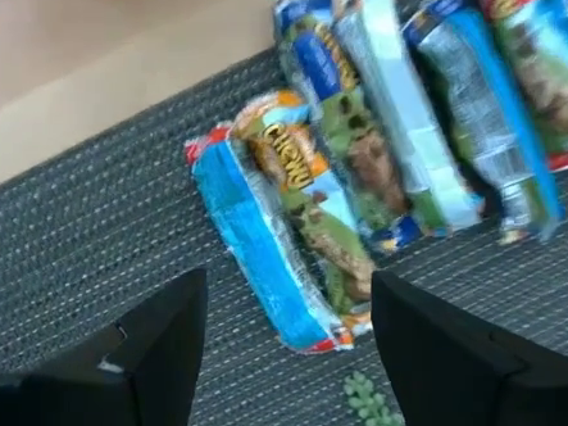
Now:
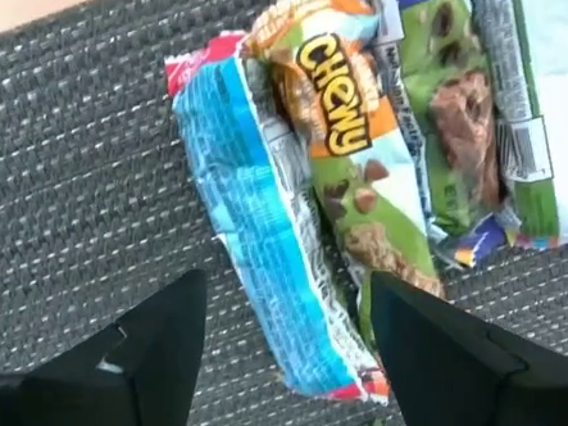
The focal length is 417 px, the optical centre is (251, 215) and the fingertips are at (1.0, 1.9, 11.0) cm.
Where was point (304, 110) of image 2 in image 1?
[271, 166]
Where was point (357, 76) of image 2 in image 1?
[298, 143]
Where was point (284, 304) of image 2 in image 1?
[274, 288]
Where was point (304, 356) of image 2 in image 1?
[293, 324]
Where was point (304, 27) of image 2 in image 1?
[264, 119]
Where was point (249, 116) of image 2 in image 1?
[238, 173]
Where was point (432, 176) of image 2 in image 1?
[357, 196]
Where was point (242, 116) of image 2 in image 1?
[234, 174]
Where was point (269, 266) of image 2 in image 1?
[261, 263]
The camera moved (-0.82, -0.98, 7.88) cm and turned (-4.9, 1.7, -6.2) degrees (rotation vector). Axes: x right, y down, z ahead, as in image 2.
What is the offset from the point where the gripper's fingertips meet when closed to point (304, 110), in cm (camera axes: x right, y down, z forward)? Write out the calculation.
In image 1: (271, 166)
Lens distortion: small
Without the rotation = (271, 166) rotated by (4.9, -1.7, 6.2) degrees = (266, 131)
Disparity in x = 266 - 304 = -38 px
Pixels from centre = 266 - 251 = 15 px
Depth = (focal length * move right - pixels from centre * move ahead) / disparity = (417 * (-0.82) - 15 * 7.88) / (-38) = (-341.94 - 118.2) / (-38) = -460.14 / (-38) = 12.1 cm
Right of the camera = (x - centre x) * depth / focal length = (304 - 251) * 12.1 / 417 = 1.5 cm
Down from the camera = (y - centre y) * depth / focal length = (110 - 215) * 12.1 / 417 = -3.0 cm
From the fingertips = (right, down, depth) - fingertips = (1.5, -3.0, 12.1) - (1.0, 1.9, 11.0) = (0.5, -4.9, 1.1) cm
Between the fingers? no
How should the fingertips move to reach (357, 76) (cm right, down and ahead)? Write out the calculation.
In image 1: (298, 143)
Lens distortion: small
Without the rotation = (298, 143) rotated by (4.9, -1.7, 6.2) degrees = (296, 111)
Disparity in x = 296 - 357 = -61 px
Pixels from centre = 296 - 251 = 45 px
Depth = (focal length * move right - pixels from centre * move ahead) / disparity = (417 * (-0.82) - 45 * 7.88) / (-61) = (-341.94 - 354.6) / (-61) = -696.54 / (-61) = 11.4 cm
Right of the camera = (x - centre x) * depth / focal length = (357 - 251) * 11.4 / 417 = 2.9 cm
Down from the camera = (y - centre y) * depth / focal length = (76 - 215) * 11.4 / 417 = -3.8 cm
From the fingertips = (right, down, depth) - fingertips = (2.9, -3.8, 11.4) - (1.0, 1.9, 11.0) = (1.9, -5.7, 0.4) cm
Between the fingers? no
